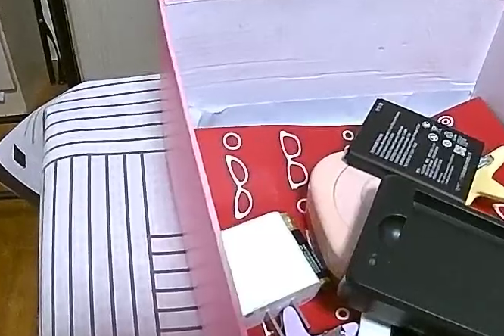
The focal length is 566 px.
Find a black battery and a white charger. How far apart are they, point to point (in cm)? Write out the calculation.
Black battery: pixel (414, 143), depth ~ 28.0 cm
White charger: pixel (271, 264), depth ~ 25.5 cm
Difference across the image ~ 9.7 cm
Depth difference = 28.0 - 25.5 = 2.5 cm
Distance = sqrt(difference across the image**2 + depth difference**2) = sqrt(9.7**2 + 2.5**2) = 10.0 cm
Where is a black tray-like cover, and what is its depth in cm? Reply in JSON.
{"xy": [453, 272], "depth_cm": 23.4}
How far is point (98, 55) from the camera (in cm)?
106.1
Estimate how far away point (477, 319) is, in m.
0.224
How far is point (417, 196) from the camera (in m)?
0.245
